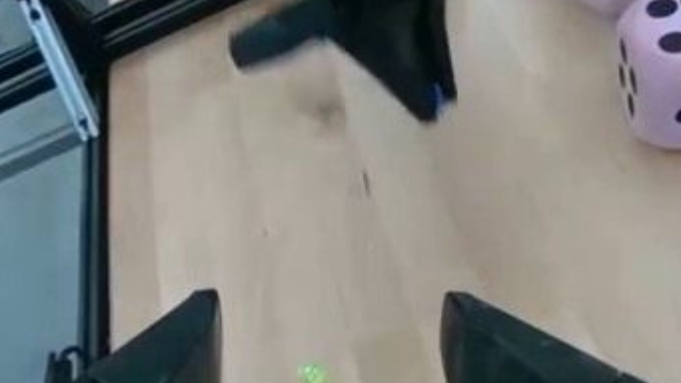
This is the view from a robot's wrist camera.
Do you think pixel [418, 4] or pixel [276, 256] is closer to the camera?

pixel [418, 4]

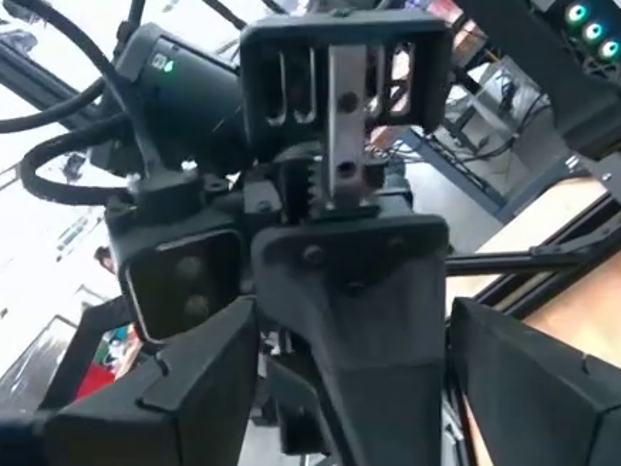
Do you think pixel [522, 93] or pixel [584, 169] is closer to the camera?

pixel [584, 169]

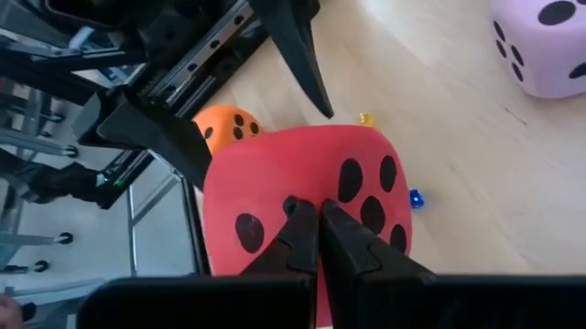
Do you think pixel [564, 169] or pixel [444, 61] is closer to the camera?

pixel [564, 169]

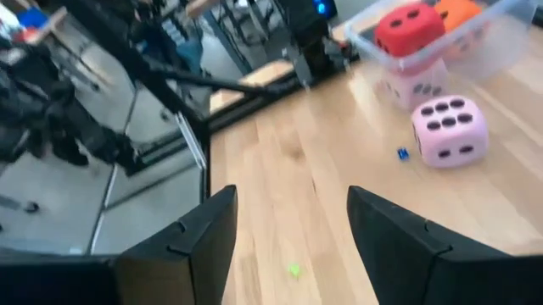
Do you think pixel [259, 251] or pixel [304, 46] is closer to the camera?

pixel [259, 251]

